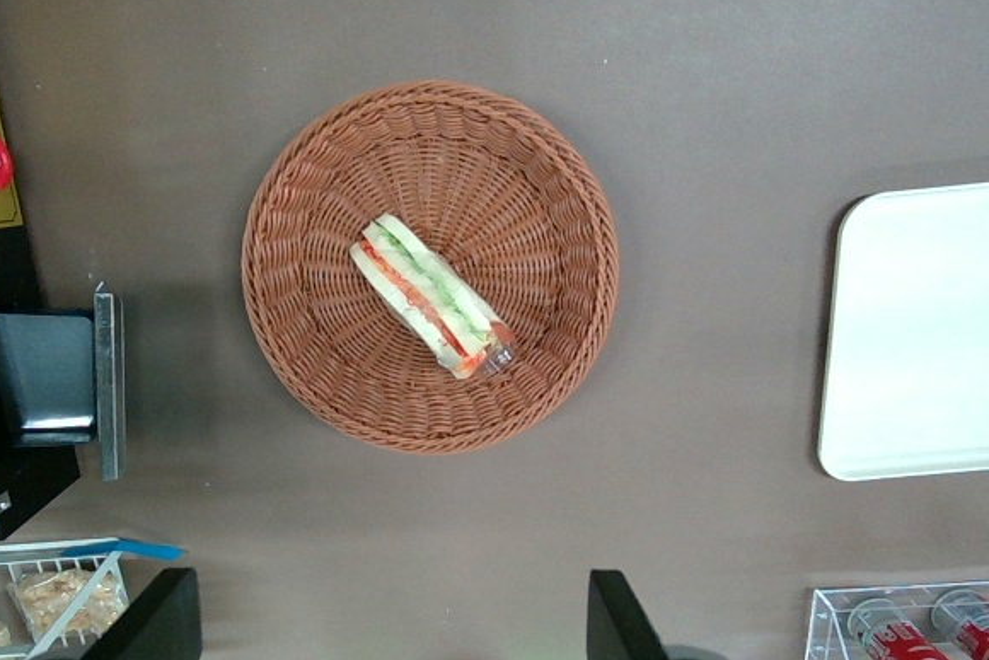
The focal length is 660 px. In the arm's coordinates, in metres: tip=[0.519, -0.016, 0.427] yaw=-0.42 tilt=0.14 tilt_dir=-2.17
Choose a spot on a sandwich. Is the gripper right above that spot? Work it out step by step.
Sandwich: pixel (430, 297)
Spot straight below the gripper: (438, 306)
Offset right in the picture ≈ -0.007 m
Offset up in the picture ≈ 0.005 m
Picture right, in the arm's axes = (cos(yaw), sin(yaw)) = (cos(-0.42), sin(-0.42)) = (0.913, -0.408)
Picture up, in the arm's axes = (-sin(yaw), cos(yaw)) = (0.408, 0.913)
Move = offset right * picture right + offset up * picture up = -0.007 * (0.913, -0.408) + 0.005 * (0.408, 0.913) = (-0.004, 0.007) m
New position = tip + move = (0.519, -0.016) + (-0.004, 0.007) = (0.515, -0.009) m
Distance to move = sqrt((-0.004)^2 + 0.007^2) = 0.008 m
Lined up (within 0.02 m)? 0.008 < 0.02, so yes
